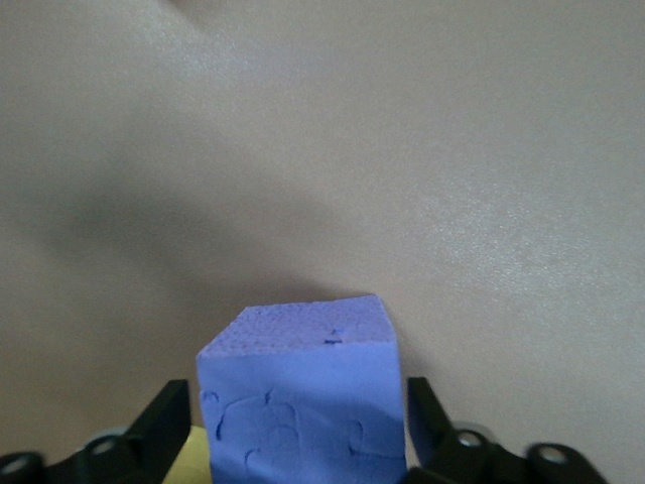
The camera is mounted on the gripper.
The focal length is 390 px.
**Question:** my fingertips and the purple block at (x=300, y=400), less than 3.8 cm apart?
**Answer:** No.

